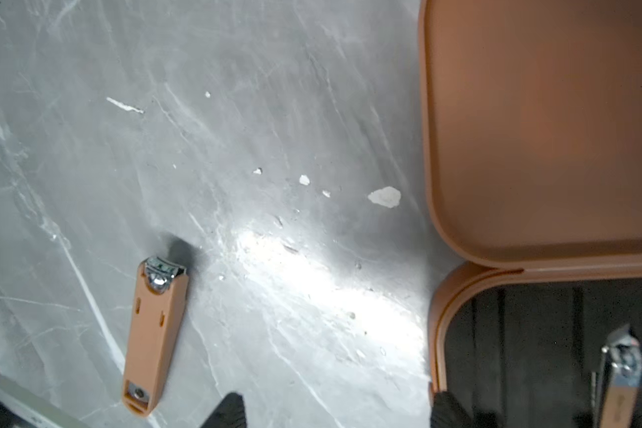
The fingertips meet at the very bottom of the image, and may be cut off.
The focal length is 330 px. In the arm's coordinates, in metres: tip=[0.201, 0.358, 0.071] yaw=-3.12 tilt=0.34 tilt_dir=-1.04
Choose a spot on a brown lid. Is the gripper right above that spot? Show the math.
Brown lid: at (603, 48)
Spot straight below the gripper: (347, 315)
Gap right in the image ≈ 0.084 m
Gap up in the image ≈ 0.100 m
Image right, in the arm's axes = (cos(yaw), sin(yaw)) = (cos(-3.12), sin(-3.12)) = (-1.000, -0.022)
Image up, in the arm's axes = (-sin(yaw), cos(yaw)) = (0.022, -1.000)
Move = gap right * image right + gap up * image up = 0.084 * (-1.000, -0.022) + 0.100 * (0.022, -1.000) = (-0.082, -0.102) m
Target = tip + move = (0.201, 0.358) + (-0.082, -0.102) = (0.119, 0.256) m
Distance to move = sqrt((-0.082)^2 + (-0.102)^2) = 0.131 m
Lined up (within 0.02 m)? 0.131 >= 0.02, so no
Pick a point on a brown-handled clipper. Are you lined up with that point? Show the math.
Brown-handled clipper: at (161, 277)
Spot straight below the gripper: (347, 315)
Gap right in the image ≈ -0.086 m
Gap up in the image ≈ 0.016 m
Image right, in the arm's axes = (cos(yaw), sin(yaw)) = (cos(-3.12), sin(-3.12)) = (-1.000, -0.022)
Image up, in the arm's axes = (-sin(yaw), cos(yaw)) = (0.022, -1.000)
Move = gap right * image right + gap up * image up = -0.086 * (-1.000, -0.022) + 0.016 * (0.022, -1.000) = (0.086, -0.014) m
Target = tip + move = (0.201, 0.358) + (0.086, -0.014) = (0.287, 0.344) m
Distance to move = sqrt(0.086^2 + (-0.014)^2) = 0.087 m
Lined up (within 0.02 m)? 0.087 >= 0.02, so no
